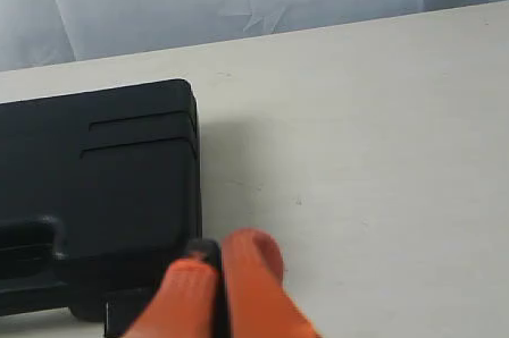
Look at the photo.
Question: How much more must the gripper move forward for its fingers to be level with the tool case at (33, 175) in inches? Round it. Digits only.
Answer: 10

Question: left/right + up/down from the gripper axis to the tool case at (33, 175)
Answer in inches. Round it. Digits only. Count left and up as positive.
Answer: (5, -4)

